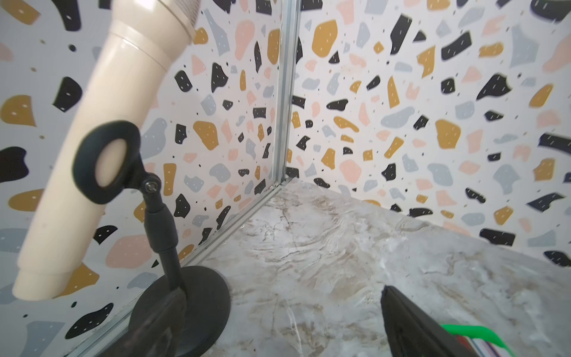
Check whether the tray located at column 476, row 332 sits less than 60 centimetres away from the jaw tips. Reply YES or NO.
YES.
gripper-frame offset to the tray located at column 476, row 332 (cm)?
Right: 22.4 centimetres; down: 15.7 centimetres; forward: 7.2 centimetres.
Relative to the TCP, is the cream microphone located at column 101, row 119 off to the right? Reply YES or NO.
NO.
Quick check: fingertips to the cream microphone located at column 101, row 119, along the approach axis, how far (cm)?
7.1 centimetres.
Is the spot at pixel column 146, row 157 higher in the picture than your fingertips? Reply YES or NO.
YES.
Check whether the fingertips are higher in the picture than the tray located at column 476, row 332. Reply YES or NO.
YES.
